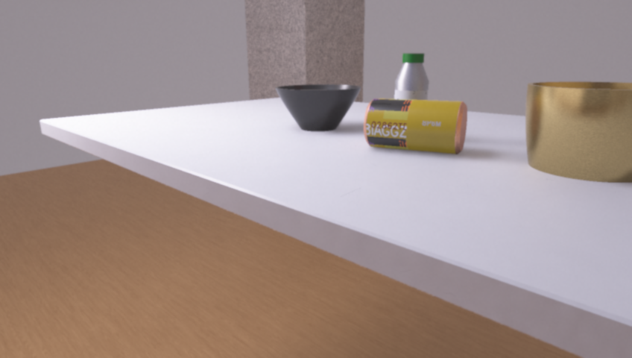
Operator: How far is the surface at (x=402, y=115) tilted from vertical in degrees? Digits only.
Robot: 28
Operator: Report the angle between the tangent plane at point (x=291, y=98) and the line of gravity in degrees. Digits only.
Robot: 27
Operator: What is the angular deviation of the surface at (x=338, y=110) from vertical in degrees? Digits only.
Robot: 32
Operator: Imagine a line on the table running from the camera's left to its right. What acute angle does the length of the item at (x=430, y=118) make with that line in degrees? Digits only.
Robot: 26
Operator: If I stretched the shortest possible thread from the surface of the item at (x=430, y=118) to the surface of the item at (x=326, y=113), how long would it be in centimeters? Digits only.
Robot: 9
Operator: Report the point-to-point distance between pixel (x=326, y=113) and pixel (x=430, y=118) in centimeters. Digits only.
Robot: 21
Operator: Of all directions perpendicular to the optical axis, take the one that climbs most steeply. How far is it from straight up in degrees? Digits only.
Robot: 16
